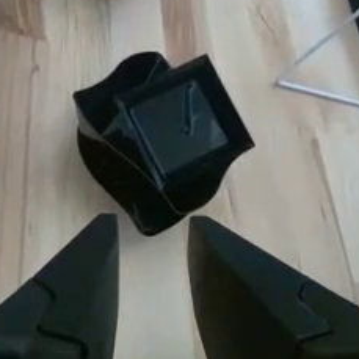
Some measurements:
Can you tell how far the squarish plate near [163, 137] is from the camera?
29.9 centimetres.

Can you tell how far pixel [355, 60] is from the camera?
50.0 centimetres.

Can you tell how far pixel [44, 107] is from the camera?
30.2 centimetres.

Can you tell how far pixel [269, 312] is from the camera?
7.0 centimetres.

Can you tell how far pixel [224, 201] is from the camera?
34.4 centimetres.

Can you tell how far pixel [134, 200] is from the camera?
27.9 centimetres.

